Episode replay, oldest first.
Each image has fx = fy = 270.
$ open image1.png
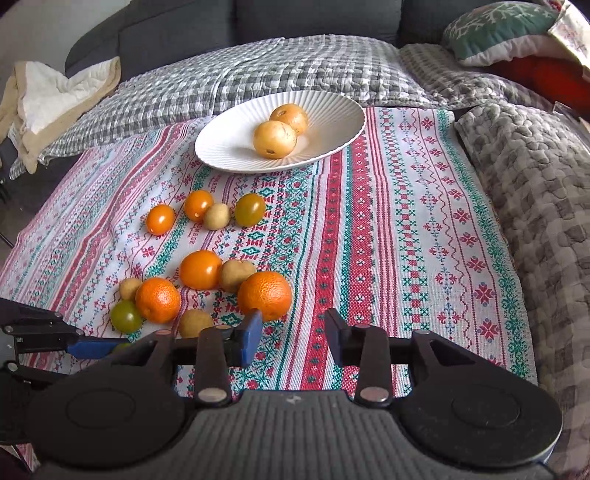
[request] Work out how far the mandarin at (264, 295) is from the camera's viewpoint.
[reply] 174 millimetres.
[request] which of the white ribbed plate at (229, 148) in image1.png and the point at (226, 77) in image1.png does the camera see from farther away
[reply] My answer is the point at (226, 77) in image1.png.
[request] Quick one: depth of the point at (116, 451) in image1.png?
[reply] The camera is 32 millimetres from the point at (116, 451) in image1.png.
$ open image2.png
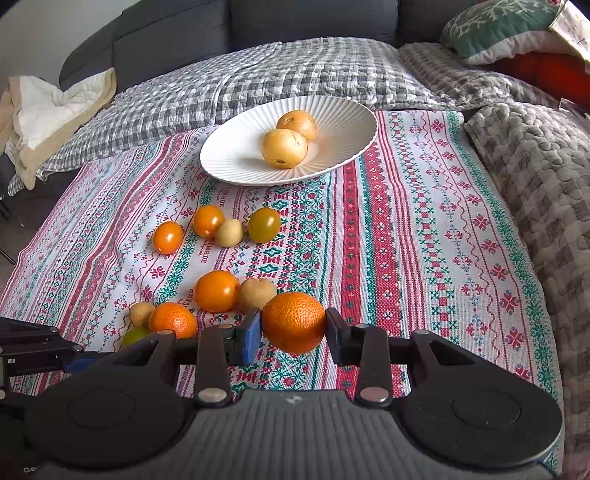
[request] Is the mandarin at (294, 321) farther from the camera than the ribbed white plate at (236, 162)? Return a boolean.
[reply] False
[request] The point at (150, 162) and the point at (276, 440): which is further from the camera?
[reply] The more distant is the point at (150, 162).
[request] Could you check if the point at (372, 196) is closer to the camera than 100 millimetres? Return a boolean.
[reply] False
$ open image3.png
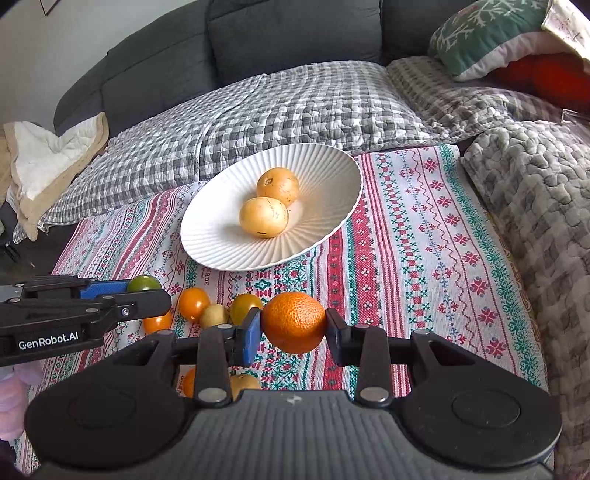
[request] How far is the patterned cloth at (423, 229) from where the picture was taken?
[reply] Roughly 246 millimetres from the viewpoint.
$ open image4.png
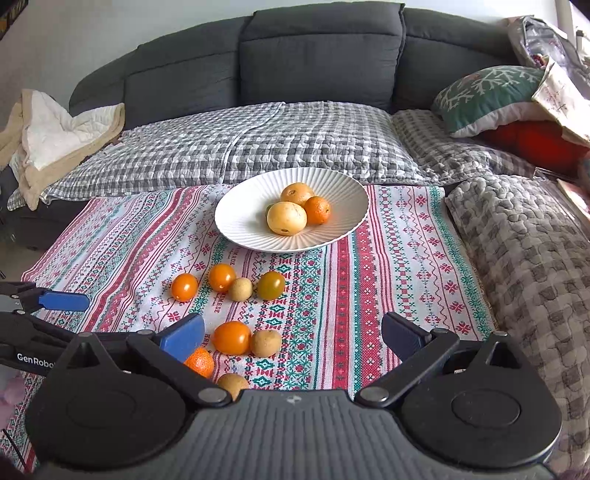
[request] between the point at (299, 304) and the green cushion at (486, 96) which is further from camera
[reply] the green cushion at (486, 96)
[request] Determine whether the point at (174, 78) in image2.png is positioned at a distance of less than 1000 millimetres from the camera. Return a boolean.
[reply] True
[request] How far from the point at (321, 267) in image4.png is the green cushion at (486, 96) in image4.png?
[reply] Somewhere around 467 millimetres.
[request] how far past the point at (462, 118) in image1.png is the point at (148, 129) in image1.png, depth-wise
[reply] Estimated 180 millimetres.
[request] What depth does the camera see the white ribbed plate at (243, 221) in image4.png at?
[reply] 377 millimetres or so.
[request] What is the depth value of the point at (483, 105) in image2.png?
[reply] I'd say 272 millimetres.
